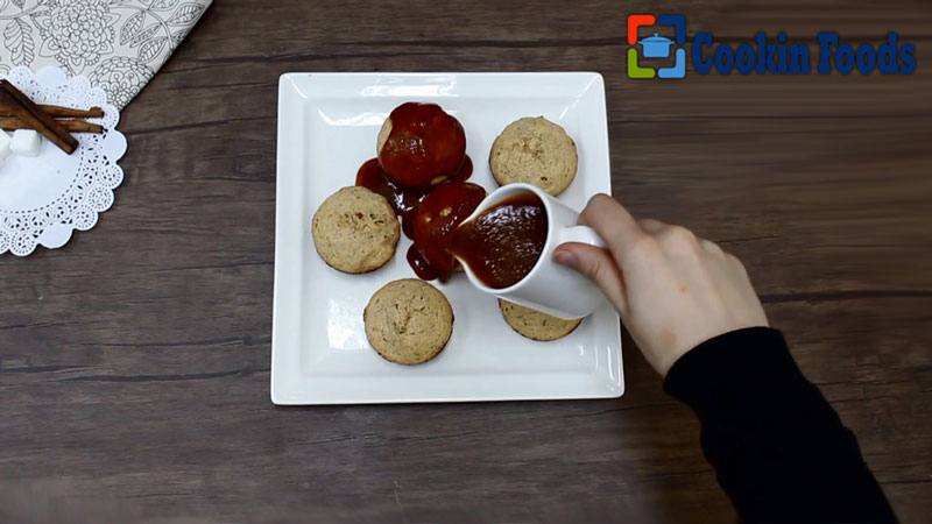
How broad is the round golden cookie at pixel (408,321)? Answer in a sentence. The span of the round golden cookie at pixel (408,321) from edge to edge is 0.067 metres.
